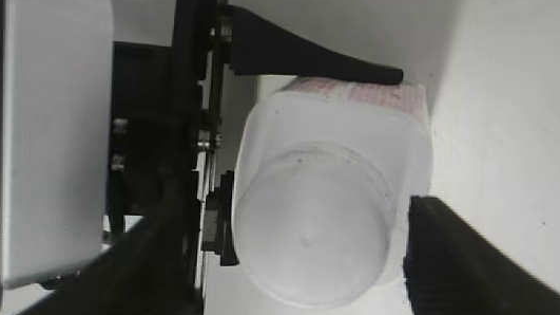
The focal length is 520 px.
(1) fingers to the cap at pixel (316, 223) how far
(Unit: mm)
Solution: 6mm
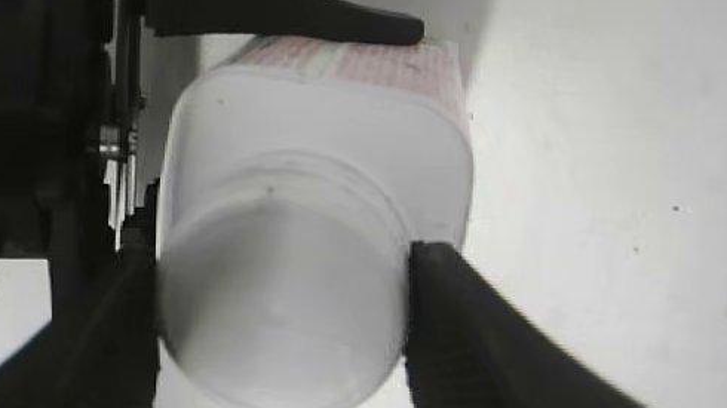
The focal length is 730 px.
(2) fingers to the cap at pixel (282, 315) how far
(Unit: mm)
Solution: 16mm
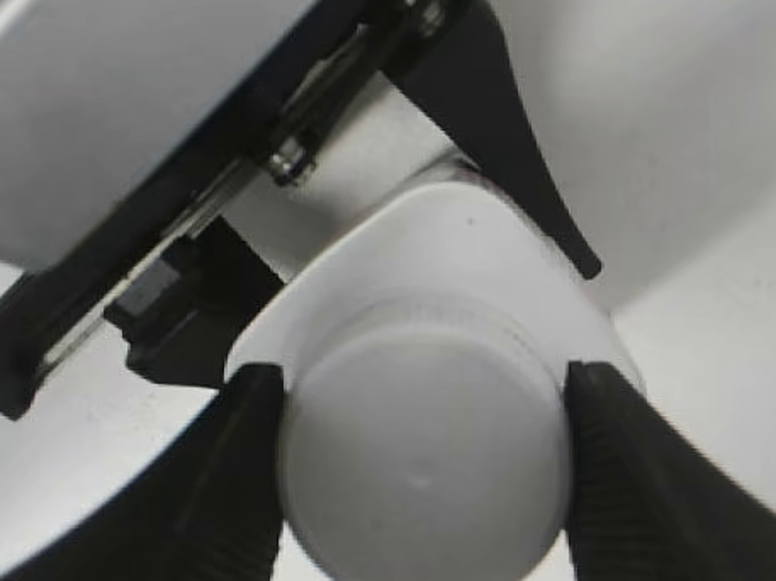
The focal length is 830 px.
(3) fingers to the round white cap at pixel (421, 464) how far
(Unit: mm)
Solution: 19mm
